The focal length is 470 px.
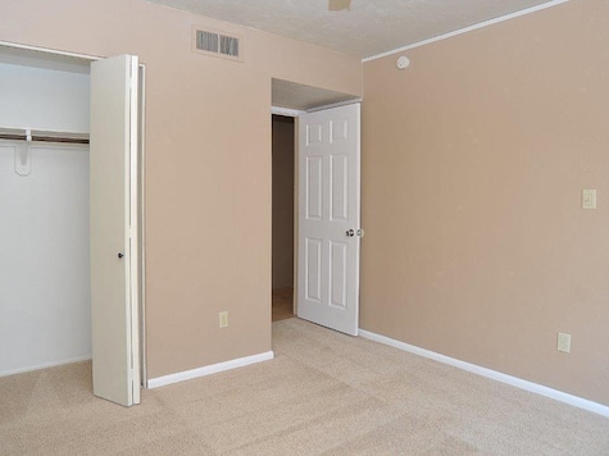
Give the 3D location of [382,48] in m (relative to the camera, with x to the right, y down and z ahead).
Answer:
(0.64, -1.47, 3.86)

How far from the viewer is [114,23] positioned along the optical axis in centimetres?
285

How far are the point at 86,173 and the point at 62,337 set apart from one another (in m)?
1.24

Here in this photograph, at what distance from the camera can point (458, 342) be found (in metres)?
3.55

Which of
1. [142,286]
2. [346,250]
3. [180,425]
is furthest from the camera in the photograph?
[346,250]

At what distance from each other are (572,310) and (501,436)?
94cm

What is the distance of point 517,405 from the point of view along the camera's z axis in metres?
2.91

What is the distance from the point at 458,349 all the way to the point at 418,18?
239 cm

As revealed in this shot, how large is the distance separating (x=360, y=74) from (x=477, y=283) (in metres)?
2.07

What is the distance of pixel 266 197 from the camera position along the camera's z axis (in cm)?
362

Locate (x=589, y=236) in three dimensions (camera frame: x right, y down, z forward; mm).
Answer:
(1694, 50, 2838)

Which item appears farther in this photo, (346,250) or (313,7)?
(346,250)

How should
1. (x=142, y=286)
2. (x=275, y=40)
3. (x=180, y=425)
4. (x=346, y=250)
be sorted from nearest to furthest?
1. (x=180, y=425)
2. (x=142, y=286)
3. (x=275, y=40)
4. (x=346, y=250)

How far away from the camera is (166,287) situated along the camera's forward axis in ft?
10.3

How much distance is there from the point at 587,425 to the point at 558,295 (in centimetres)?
76

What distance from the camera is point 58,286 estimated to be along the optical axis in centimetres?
346

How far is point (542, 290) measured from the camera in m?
3.06

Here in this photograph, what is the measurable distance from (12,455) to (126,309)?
0.86 metres

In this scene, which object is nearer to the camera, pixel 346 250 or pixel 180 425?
pixel 180 425

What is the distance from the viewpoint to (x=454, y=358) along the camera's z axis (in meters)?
3.58

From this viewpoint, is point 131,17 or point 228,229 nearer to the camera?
point 131,17

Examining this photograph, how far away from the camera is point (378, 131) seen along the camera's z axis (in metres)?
4.11

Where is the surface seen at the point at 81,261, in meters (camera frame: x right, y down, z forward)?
(-1.70, 0.26, 3.53)
